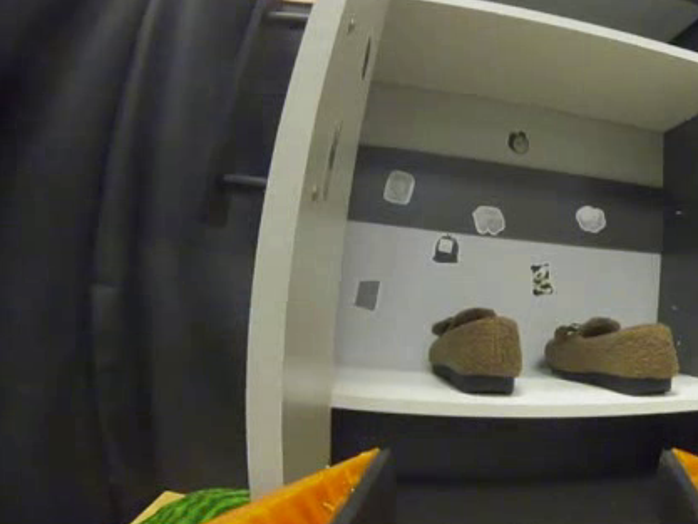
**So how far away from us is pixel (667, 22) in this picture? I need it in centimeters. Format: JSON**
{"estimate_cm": 62.4}

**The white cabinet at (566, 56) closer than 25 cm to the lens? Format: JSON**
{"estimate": false}

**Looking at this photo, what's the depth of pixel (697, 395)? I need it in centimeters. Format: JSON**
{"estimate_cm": 45.0}

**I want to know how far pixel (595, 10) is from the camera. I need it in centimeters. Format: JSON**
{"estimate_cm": 65.4}

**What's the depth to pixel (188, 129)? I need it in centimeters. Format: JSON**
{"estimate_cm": 80.4}

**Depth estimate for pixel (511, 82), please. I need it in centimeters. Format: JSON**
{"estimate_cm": 65.7}

